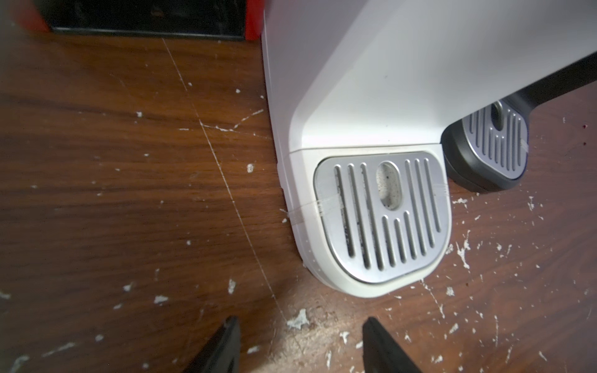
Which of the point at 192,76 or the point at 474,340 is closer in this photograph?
the point at 192,76

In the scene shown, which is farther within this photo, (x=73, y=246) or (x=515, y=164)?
(x=515, y=164)

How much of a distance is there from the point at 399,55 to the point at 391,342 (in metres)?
0.10

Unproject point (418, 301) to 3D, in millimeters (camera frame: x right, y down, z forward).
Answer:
(93, 75, 162)

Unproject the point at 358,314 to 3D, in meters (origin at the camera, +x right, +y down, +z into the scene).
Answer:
(0.040, 0.072, 0.140)

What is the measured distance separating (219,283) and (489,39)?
150 millimetres

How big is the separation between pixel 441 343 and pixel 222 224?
0.19 m

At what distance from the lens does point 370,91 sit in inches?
3.57

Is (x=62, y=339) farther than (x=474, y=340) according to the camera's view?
No

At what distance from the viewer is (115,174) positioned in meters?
0.10

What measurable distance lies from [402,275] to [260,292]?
3.43 inches

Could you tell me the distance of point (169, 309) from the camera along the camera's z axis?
0.10m

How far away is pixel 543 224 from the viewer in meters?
0.26

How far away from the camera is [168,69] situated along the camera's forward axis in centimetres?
11.0

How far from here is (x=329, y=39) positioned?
0.08 meters

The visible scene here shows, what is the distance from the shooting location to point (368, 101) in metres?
0.10

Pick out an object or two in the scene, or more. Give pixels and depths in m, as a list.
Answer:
- white machine (372,113): 0.107 m

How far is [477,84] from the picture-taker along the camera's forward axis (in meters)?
0.10
